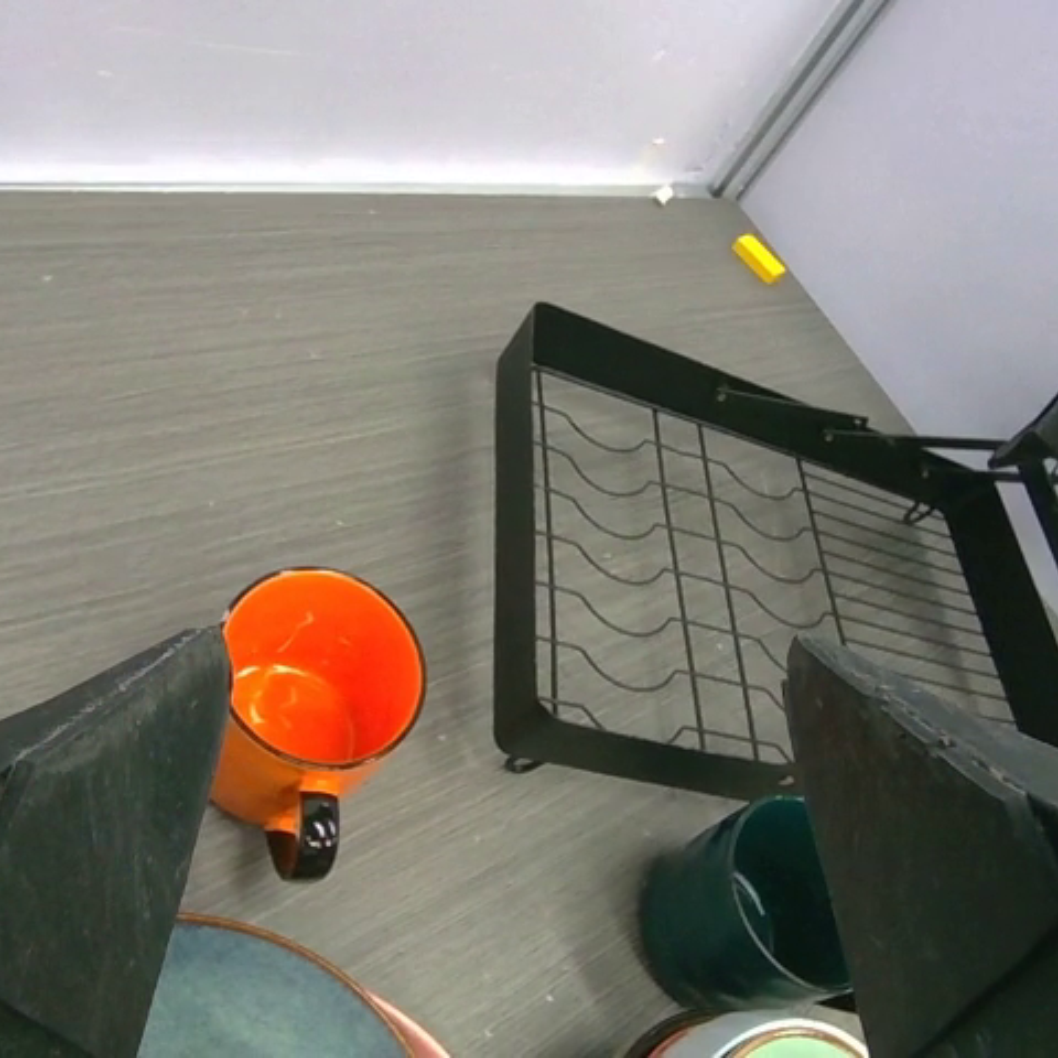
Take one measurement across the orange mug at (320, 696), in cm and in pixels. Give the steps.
Real size: about 12.4 cm
Opposite edges: (308, 877), (329, 569)
Apparent size = sqrt((329 - 308)^2 + (877 - 569)^2) = 309 px
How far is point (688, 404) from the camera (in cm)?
67.3
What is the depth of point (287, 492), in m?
0.524
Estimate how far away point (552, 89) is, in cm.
75.2
